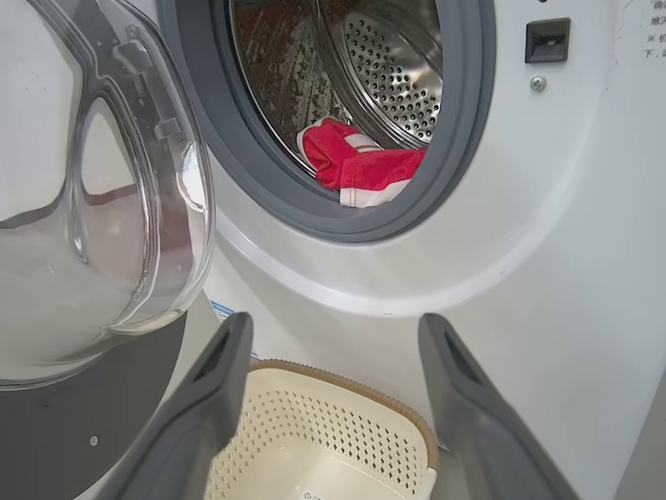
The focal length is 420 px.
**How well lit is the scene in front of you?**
Fairly bright and evenly lit

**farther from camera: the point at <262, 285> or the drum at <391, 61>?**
drum at <391, 61>

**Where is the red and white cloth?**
It is inside the drum of the washing machine.

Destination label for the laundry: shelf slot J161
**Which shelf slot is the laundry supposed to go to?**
The laundry should go to shelf slot J161.

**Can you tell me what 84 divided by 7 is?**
84 divided by 7 is 12.

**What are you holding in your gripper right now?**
Nothing, the gripper is empty

